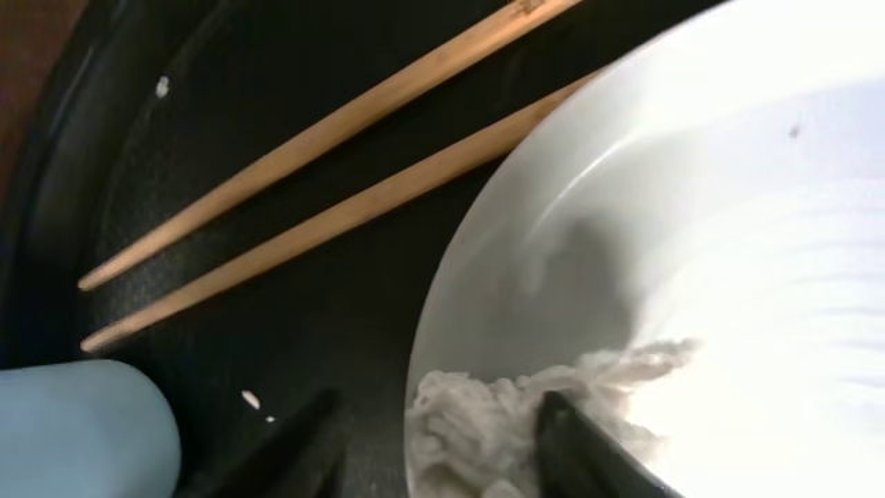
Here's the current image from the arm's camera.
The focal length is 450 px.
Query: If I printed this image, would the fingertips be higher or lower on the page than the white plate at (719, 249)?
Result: lower
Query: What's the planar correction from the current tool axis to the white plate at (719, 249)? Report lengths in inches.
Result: 2.4 right, then 1.2 up
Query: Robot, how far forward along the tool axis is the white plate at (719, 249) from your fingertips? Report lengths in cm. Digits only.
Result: 1.7
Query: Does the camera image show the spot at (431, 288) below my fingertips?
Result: no
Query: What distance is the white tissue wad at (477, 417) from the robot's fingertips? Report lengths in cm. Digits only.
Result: 1.0
